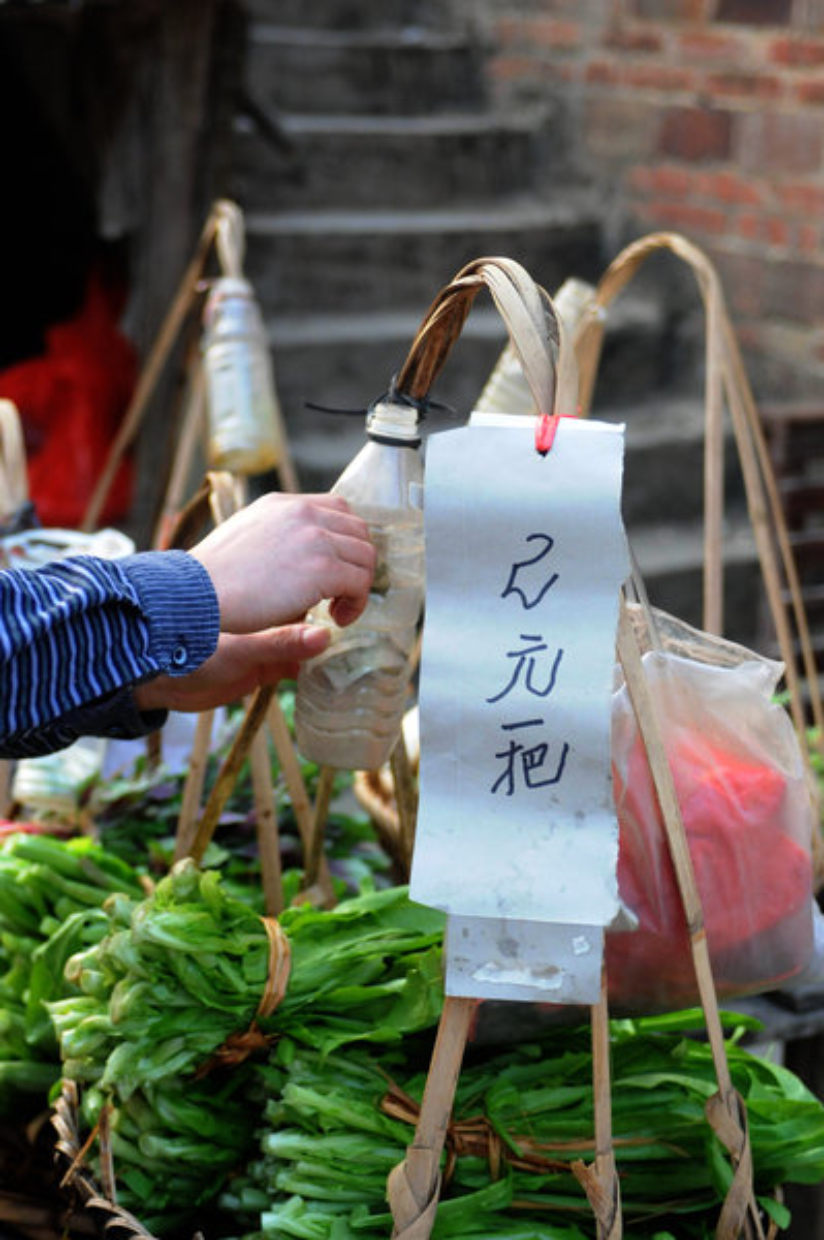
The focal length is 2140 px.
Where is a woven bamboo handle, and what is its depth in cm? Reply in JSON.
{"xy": [692, 910], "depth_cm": 117.0}
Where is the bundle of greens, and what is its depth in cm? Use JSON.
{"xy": [213, 999], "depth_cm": 126.8}
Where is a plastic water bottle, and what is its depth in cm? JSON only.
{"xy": [391, 616], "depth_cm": 128.7}
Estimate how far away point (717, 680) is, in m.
1.26
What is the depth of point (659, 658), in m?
1.24
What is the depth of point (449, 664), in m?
1.11
